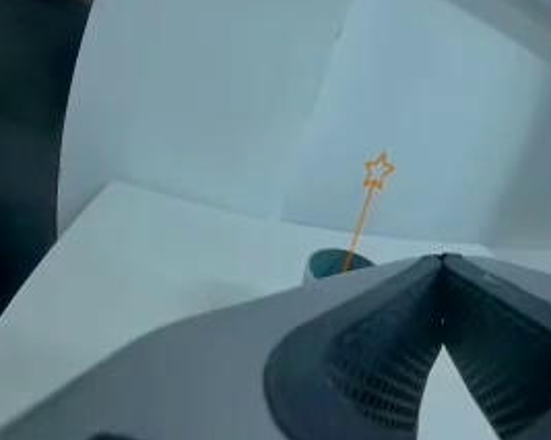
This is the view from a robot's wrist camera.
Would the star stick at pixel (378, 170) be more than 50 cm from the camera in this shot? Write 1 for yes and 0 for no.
1
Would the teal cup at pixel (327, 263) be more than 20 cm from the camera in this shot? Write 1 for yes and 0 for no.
1
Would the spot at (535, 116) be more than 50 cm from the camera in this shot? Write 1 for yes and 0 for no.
1
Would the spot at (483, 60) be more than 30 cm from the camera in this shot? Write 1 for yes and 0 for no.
1
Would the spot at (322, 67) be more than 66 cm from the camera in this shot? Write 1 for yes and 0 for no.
0
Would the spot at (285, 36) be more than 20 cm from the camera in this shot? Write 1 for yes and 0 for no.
1
